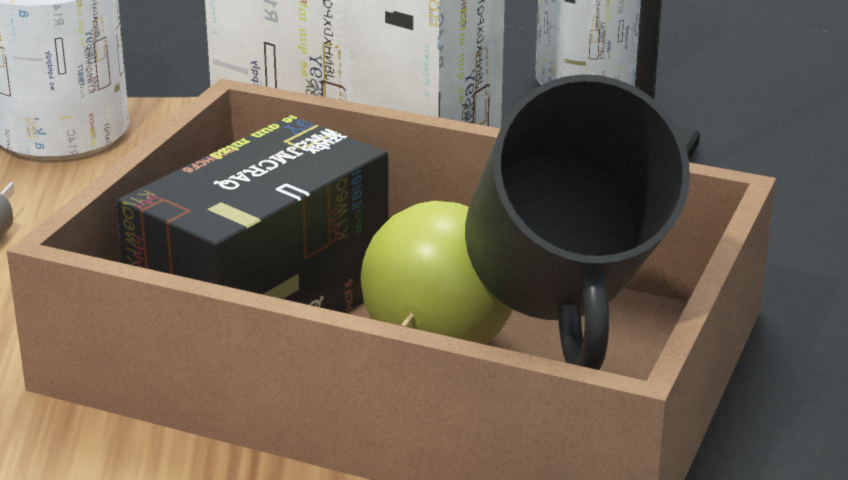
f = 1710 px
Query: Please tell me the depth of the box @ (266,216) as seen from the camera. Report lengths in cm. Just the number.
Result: 77.3
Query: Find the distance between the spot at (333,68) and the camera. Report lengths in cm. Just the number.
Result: 98.7
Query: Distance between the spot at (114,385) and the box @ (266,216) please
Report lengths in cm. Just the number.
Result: 10.2
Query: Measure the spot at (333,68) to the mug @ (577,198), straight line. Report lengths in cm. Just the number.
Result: 25.4
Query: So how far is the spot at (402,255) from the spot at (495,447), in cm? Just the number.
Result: 11.3
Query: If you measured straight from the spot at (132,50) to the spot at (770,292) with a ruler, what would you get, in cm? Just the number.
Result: 48.1
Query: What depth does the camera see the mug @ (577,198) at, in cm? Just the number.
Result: 77.9
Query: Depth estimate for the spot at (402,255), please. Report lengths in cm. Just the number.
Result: 77.4
